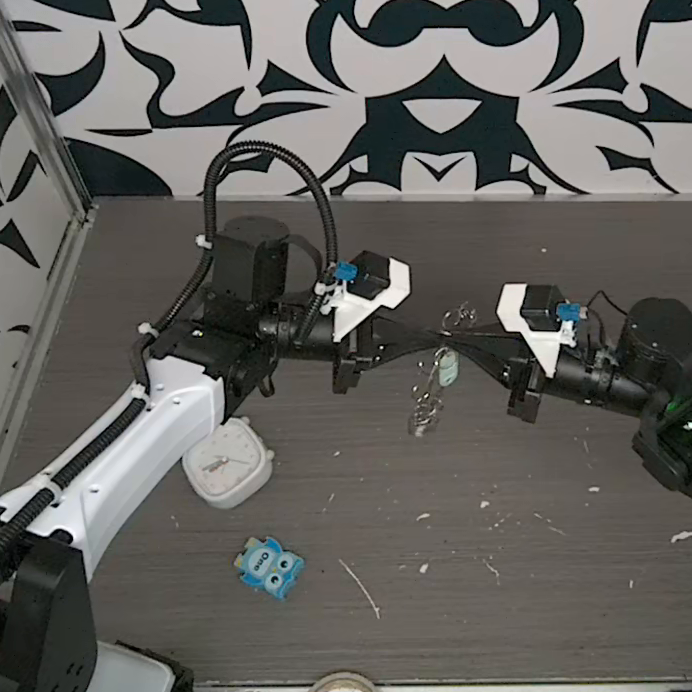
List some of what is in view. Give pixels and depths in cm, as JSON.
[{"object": "blue owl eraser", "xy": [266, 564], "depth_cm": 85.0}, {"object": "white square clock", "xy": [233, 470], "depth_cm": 90.5}]
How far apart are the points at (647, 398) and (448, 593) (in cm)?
36.0
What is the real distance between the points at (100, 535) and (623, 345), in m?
0.41
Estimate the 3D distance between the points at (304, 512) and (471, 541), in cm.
20.1
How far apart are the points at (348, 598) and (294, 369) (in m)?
0.29
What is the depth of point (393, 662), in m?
0.80
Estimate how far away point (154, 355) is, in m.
0.59
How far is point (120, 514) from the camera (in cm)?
49.4
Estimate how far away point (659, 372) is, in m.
0.61
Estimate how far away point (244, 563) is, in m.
0.85
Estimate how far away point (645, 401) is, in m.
0.65
